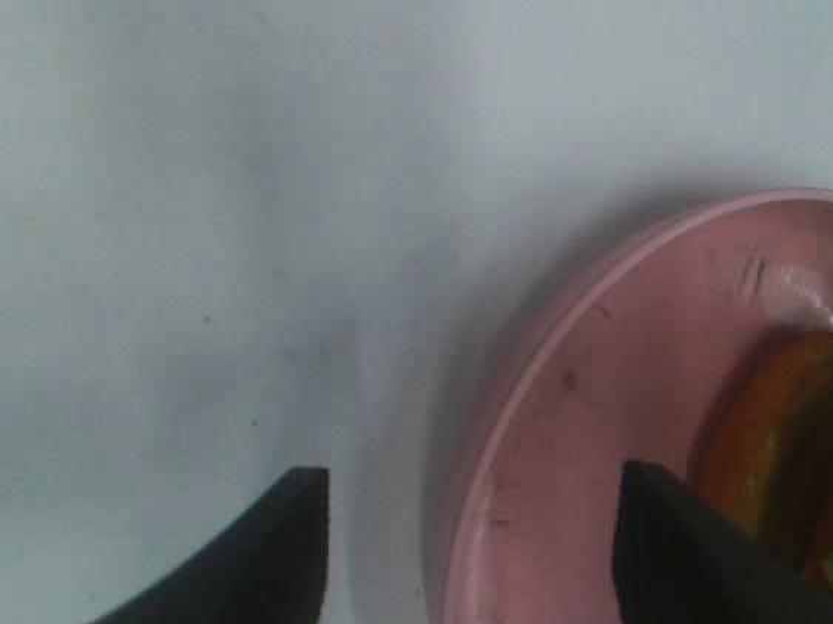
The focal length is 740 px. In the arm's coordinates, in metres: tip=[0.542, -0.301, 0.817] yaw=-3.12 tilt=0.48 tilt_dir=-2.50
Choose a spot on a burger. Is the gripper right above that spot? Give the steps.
Burger: at (823, 462)
Going straight down, the gripper lands at: (390, 450)
Gap right in the image ~ 0.115 m
Gap up in the image ~ -0.011 m
Image right, in the arm's axes = (cos(yaw), sin(yaw)) = (cos(-3.12), sin(-3.12)) = (-1.000, -0.022)
Image up, in the arm's axes = (-sin(yaw), cos(yaw)) = (0.022, -1.000)
Move = gap right * image right + gap up * image up = 0.115 * (-1.000, -0.022) + (-0.011) * (0.022, -1.000) = (-0.115, 0.008) m
Goal = tip + move = (0.542, -0.301) + (-0.115, 0.008) = (0.427, -0.293) m
Distance to move = sqrt((-0.115)**2 + 0.008**2) = 0.115 m
Lined up (within 0.02 m)? 0.115 >= 0.02, so no
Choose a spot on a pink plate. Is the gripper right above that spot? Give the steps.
Pink plate: at (790, 258)
Going straight down, the gripper lands at: (390, 450)
Gap right in the image ~ 0.115 m
Gap up in the image ~ 0.043 m
Image right, in the arm's axes = (cos(yaw), sin(yaw)) = (cos(-3.12), sin(-3.12)) = (-1.000, -0.022)
Image up, in the arm's axes = (-sin(yaw), cos(yaw)) = (0.022, -1.000)
Move = gap right * image right + gap up * image up = 0.115 * (-1.000, -0.022) + 0.043 * (0.022, -1.000) = (-0.114, -0.046) m
Goal = tip + move = (0.542, -0.301) + (-0.114, -0.046) = (0.428, -0.347) m
Distance to move = sqrt((-0.114)**2 + (-0.046)**2) = 0.123 m
Lined up (within 0.02 m)? 0.123 >= 0.02, so no
